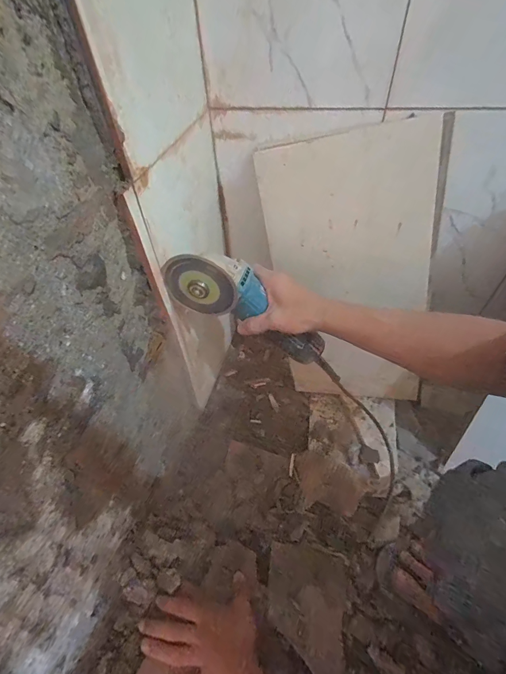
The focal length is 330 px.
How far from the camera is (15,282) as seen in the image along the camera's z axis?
0.254m

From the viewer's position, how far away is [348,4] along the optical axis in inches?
14.85

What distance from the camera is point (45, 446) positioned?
316 mm

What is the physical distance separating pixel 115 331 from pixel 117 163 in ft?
0.607

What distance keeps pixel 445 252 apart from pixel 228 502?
23.06 inches

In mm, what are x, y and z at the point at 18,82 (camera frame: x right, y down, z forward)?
(-168, -183, 228)

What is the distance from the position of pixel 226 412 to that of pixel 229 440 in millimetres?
68

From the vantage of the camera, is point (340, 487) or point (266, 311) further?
point (340, 487)

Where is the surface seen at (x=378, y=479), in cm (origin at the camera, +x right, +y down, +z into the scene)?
(22.3, 25.5, 60.8)

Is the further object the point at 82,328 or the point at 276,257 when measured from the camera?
the point at 276,257

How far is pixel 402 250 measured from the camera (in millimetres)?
526

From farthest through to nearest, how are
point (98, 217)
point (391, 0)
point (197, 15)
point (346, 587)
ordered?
point (346, 587) > point (197, 15) > point (391, 0) > point (98, 217)

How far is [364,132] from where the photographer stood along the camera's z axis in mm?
450

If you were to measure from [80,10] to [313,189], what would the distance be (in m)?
0.341

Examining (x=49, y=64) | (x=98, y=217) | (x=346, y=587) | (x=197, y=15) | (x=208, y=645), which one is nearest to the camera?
(x=49, y=64)

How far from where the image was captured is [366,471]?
2.037ft

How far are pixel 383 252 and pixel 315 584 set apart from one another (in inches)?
21.33

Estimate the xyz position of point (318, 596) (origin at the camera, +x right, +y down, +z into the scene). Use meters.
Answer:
(0.102, 0.407, 0.531)

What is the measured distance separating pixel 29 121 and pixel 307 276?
441 millimetres

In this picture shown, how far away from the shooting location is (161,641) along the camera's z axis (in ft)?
1.525

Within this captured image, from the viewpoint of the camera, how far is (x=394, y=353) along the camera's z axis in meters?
0.449

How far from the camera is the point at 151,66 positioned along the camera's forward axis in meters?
0.350

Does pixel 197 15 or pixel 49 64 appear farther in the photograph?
pixel 197 15
